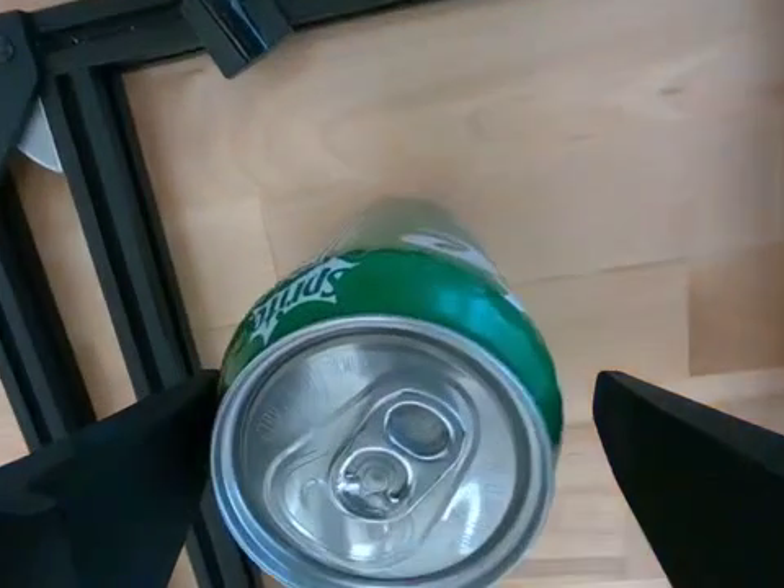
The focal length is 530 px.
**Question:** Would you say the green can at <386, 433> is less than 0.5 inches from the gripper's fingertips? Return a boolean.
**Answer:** false

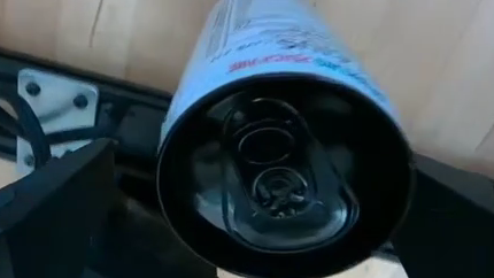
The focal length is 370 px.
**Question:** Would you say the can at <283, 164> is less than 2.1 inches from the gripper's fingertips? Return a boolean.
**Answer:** true

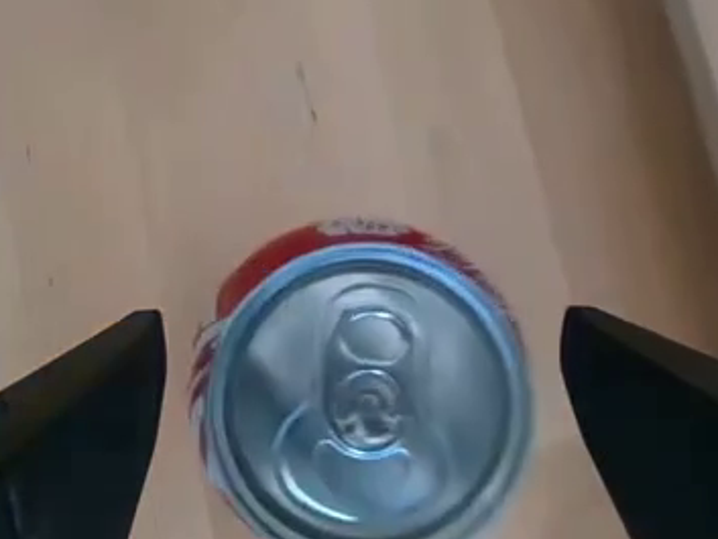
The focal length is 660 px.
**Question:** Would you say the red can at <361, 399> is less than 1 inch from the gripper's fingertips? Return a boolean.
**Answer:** true

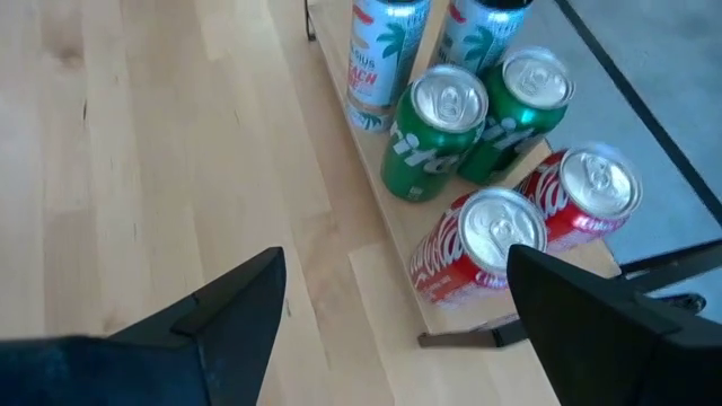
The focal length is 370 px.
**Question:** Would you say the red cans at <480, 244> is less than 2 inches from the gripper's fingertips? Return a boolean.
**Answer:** false

